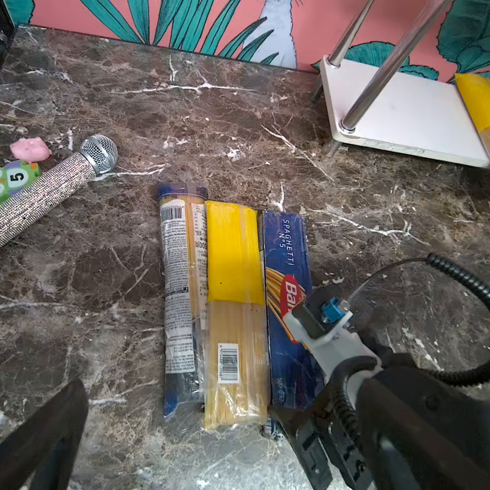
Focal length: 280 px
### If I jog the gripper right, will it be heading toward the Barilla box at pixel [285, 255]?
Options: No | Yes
Yes

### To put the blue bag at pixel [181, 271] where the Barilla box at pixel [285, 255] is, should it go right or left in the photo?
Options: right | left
right

